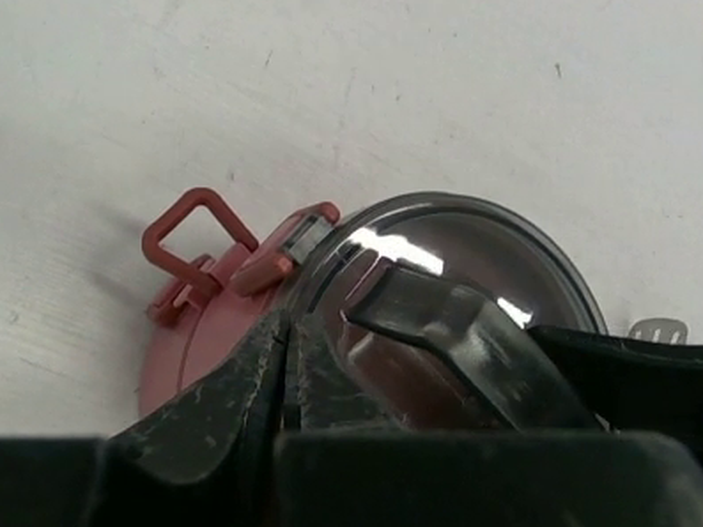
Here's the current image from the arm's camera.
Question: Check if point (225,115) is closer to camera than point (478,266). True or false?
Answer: False

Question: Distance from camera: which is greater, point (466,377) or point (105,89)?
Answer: Point (105,89)

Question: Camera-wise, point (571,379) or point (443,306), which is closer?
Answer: Point (443,306)

